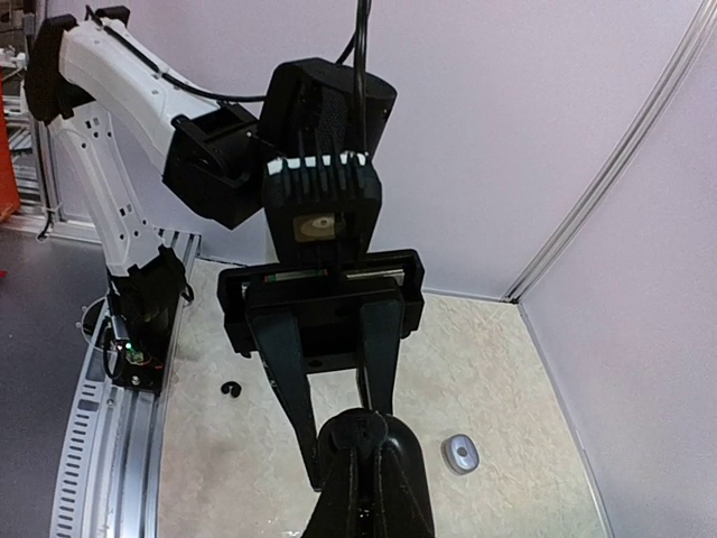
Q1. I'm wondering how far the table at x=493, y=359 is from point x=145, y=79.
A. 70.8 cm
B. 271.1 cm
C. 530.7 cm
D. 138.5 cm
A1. A. 70.8 cm

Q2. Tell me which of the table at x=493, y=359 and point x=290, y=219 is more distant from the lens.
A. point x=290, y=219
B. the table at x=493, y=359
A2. B. the table at x=493, y=359

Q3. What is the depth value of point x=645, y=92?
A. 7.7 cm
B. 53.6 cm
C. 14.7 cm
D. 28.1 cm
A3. B. 53.6 cm

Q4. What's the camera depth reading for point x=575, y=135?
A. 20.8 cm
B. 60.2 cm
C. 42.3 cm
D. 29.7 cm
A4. B. 60.2 cm

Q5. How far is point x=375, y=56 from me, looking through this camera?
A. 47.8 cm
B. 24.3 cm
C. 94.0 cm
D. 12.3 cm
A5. A. 47.8 cm

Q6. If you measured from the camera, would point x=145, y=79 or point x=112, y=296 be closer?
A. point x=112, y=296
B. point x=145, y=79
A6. B. point x=145, y=79

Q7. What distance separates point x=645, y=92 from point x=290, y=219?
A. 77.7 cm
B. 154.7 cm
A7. A. 77.7 cm

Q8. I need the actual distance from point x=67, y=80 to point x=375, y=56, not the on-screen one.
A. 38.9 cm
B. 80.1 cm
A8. A. 38.9 cm

